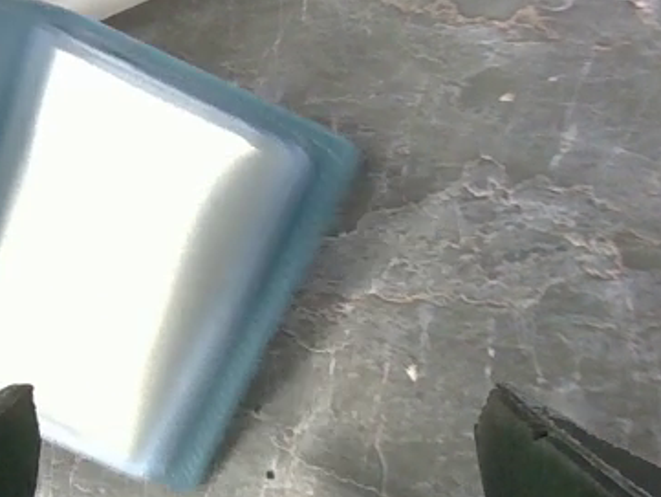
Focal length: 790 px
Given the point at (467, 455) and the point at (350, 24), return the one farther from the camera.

the point at (350, 24)

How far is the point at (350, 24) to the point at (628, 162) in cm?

8.8 centimeters

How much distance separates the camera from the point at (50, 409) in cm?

19.1 centimeters

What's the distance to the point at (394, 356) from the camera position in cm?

20.5 centimeters

